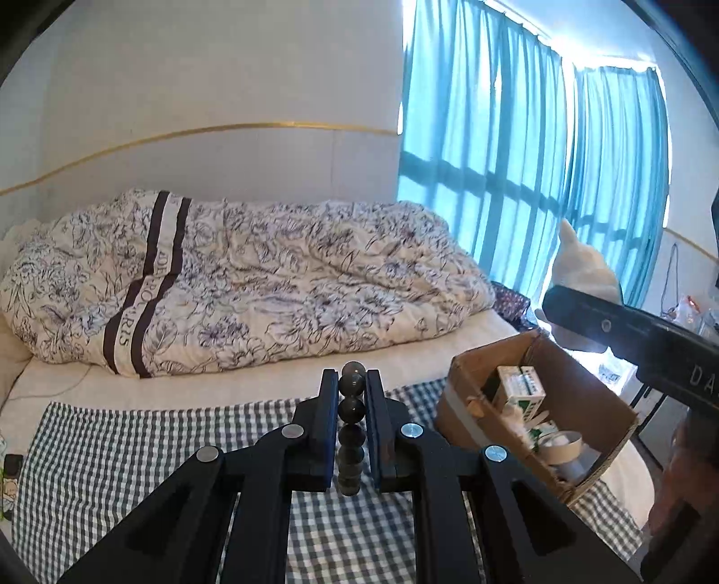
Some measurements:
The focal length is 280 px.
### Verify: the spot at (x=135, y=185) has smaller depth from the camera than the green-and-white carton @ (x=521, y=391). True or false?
false

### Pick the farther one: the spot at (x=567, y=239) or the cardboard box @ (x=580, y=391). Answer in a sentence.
Of the two, the spot at (x=567, y=239) and the cardboard box @ (x=580, y=391), the farther is the cardboard box @ (x=580, y=391).

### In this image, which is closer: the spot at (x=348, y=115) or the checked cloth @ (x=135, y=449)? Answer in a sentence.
Looking at the spot at (x=348, y=115) and the checked cloth @ (x=135, y=449), the camera sits closer to the checked cloth @ (x=135, y=449).

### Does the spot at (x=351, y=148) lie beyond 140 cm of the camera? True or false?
false

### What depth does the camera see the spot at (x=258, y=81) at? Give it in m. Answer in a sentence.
From the viewpoint of this photo, the spot at (x=258, y=81) is 0.864 m away.

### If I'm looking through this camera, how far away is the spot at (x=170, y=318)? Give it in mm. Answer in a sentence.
The camera is separated from the spot at (x=170, y=318) by 558 mm.

